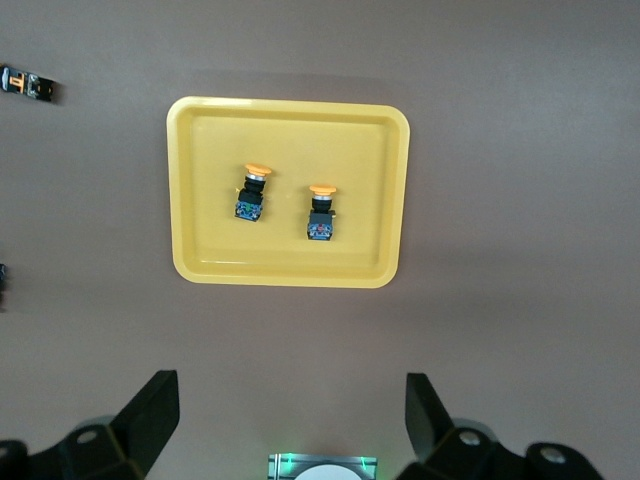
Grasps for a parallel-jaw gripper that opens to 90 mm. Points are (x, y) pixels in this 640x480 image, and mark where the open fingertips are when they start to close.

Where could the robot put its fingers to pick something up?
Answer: [[302, 211], [341, 213]]

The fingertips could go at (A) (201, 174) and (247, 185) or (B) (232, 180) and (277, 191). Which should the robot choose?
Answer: B

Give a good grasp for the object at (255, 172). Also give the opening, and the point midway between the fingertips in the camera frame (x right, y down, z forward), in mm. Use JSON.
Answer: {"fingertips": [[235, 186], [271, 196]], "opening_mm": 54, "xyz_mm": [-102, -74, 570]}

